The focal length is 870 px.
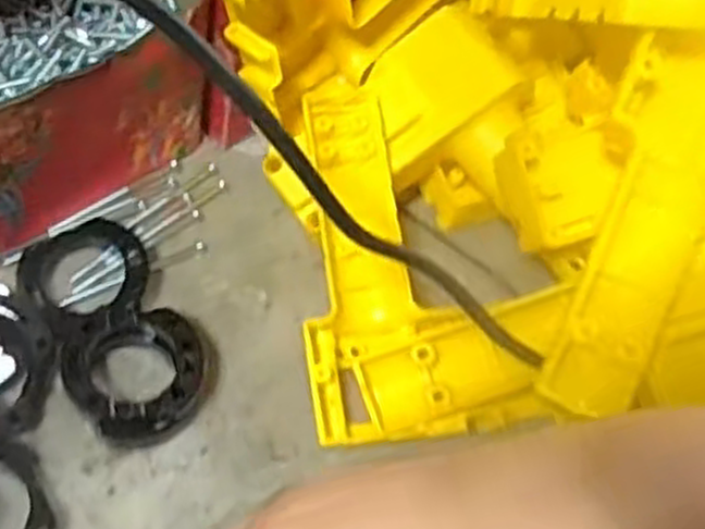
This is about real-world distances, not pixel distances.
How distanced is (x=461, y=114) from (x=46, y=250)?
192mm

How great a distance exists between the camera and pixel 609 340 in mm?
334

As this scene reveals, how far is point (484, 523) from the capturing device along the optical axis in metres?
0.216

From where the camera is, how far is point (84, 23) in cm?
40.4

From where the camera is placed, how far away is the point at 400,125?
1.362 feet

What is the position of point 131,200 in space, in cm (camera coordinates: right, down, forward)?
(-10.5, -3.0, 40.5)

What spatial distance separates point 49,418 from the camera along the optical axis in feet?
1.109

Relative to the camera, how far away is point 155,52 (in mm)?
360

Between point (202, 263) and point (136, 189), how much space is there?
2.02 inches

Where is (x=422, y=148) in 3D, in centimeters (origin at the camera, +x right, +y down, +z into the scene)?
(2.8, -5.0, 40.9)

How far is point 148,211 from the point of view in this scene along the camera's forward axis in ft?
1.330

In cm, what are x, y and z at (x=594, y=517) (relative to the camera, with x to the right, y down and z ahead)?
(5.4, 5.9, 21.2)

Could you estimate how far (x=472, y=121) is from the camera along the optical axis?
408 millimetres

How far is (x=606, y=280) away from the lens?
342mm

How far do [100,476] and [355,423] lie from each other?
0.106m
